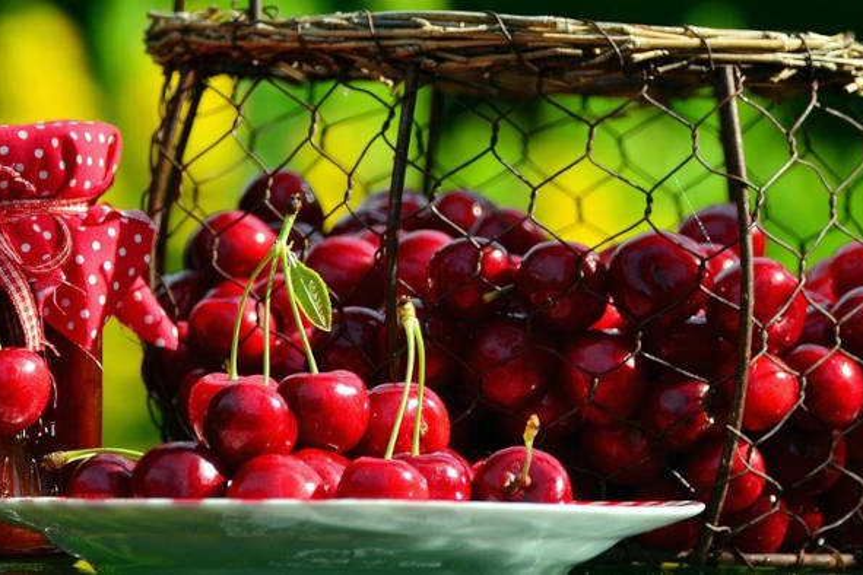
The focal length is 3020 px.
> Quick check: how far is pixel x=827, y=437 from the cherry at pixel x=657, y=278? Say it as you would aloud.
seven centimetres
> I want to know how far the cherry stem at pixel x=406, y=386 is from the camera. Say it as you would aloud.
seventy-three centimetres
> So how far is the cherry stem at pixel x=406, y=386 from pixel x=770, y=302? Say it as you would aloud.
twelve centimetres
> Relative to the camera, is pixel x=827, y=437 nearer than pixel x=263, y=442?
no
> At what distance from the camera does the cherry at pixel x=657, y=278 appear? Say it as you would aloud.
eighty centimetres
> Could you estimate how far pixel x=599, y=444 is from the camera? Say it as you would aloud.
eighty-one centimetres
